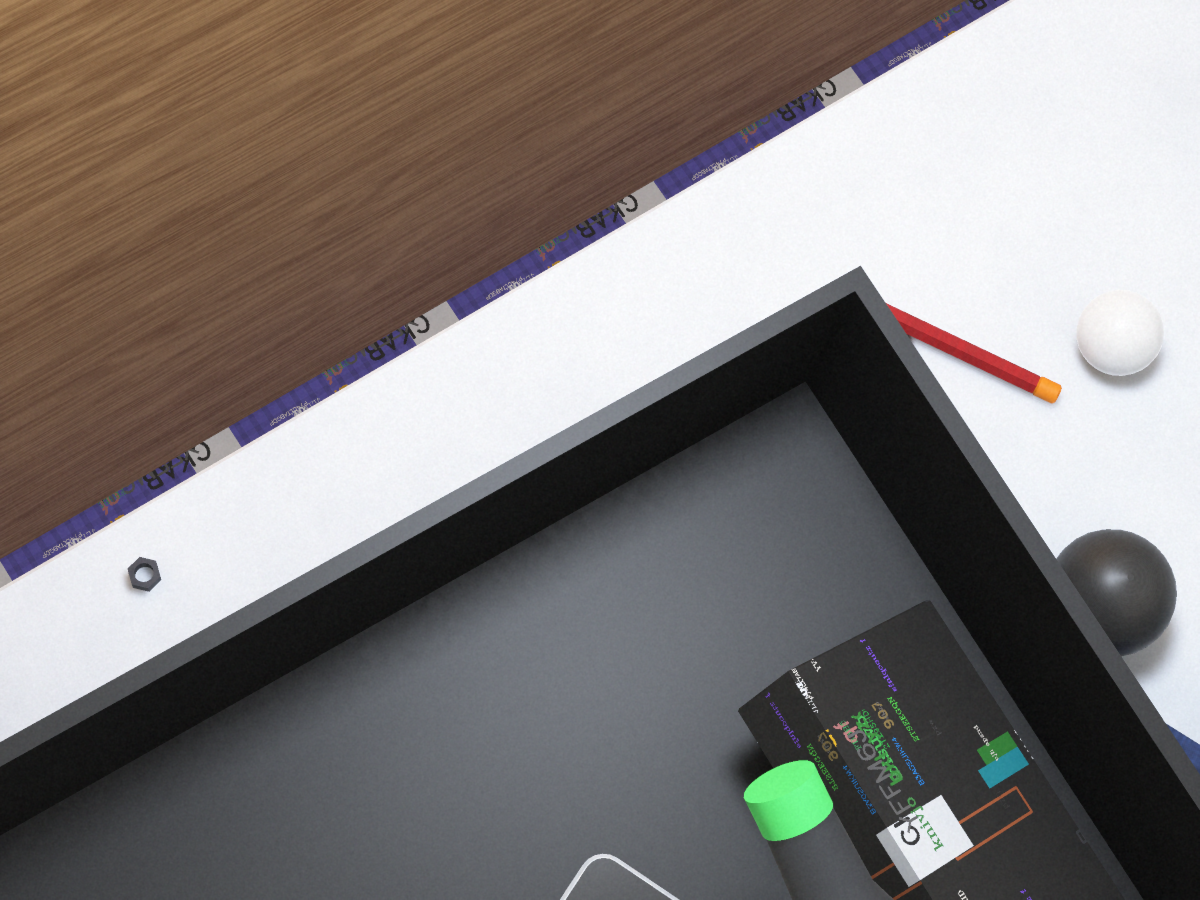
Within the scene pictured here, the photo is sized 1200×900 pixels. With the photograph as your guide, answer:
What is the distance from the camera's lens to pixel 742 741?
3.497ft

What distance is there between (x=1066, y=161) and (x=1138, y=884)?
1.140 ft

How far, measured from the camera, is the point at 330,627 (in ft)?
3.35

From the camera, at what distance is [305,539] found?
1.08 m

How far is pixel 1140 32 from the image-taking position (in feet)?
3.92

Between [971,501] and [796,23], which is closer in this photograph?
[971,501]

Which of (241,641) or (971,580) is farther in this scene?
(971,580)

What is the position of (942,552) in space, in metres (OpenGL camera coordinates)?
(0.151, -0.045, -1.070)

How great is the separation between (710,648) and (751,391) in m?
0.12

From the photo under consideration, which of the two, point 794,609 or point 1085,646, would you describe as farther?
point 794,609

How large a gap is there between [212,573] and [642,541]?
7.55 inches

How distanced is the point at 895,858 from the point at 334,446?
12.30 inches

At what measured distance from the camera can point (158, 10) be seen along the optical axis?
1.19m

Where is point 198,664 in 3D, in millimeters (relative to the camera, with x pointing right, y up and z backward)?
(-157, -84, -948)

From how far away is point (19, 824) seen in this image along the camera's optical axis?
1.02 metres

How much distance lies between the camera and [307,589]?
948 mm

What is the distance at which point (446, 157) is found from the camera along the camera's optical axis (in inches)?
63.18

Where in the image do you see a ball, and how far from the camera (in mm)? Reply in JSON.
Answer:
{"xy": [1122, 585], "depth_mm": 1048}
